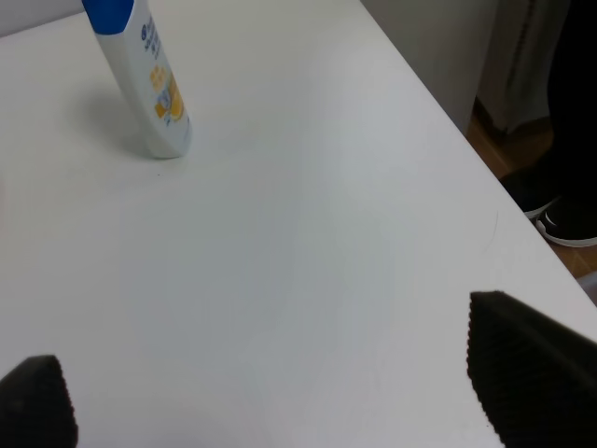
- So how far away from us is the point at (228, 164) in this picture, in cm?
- 41.4 cm.
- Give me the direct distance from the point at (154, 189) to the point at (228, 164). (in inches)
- 2.2 in.
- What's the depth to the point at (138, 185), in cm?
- 40.9 cm.
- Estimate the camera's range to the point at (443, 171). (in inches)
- 15.4 in.
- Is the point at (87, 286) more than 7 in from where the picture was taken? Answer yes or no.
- Yes.
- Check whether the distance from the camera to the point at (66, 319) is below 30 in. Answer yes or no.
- Yes.
